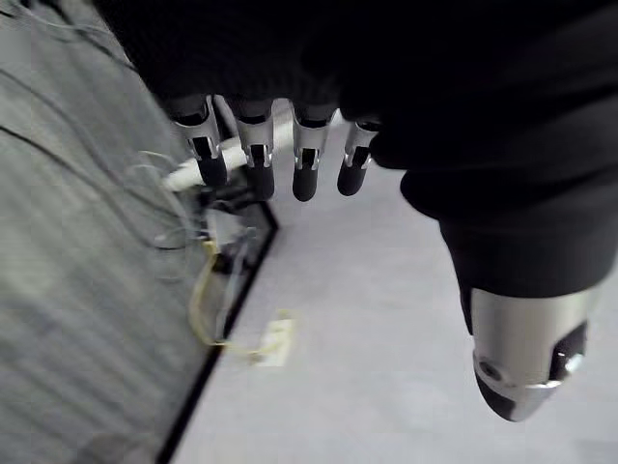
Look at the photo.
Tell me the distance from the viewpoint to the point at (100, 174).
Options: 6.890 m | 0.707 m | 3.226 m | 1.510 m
0.707 m

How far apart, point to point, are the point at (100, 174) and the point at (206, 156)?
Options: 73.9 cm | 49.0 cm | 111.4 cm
73.9 cm

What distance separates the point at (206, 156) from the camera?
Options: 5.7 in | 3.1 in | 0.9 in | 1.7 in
5.7 in

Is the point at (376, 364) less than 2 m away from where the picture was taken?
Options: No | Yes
Yes

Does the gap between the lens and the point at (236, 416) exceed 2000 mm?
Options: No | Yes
No

